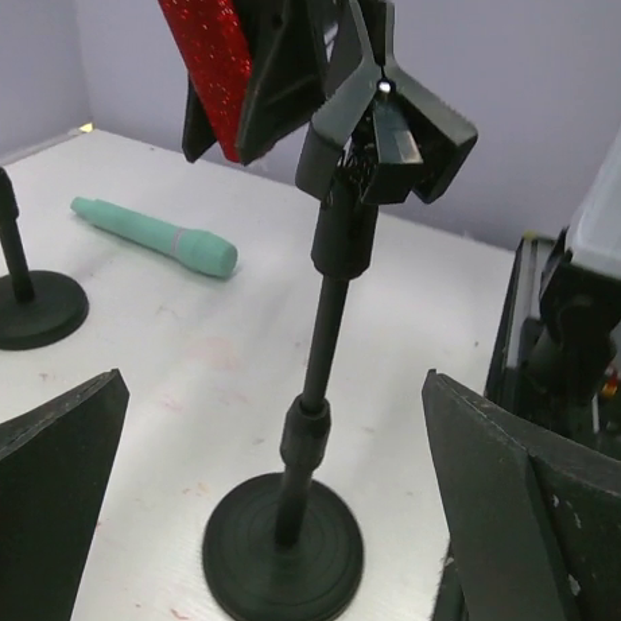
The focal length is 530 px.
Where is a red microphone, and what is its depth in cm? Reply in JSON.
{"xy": [204, 22], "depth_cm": 28.8}
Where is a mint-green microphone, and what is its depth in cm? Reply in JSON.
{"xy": [201, 251], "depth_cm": 57.3}
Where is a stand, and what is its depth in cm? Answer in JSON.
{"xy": [27, 309], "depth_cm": 49.8}
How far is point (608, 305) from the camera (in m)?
0.411
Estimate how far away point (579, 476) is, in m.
0.076
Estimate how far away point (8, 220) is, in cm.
44.3
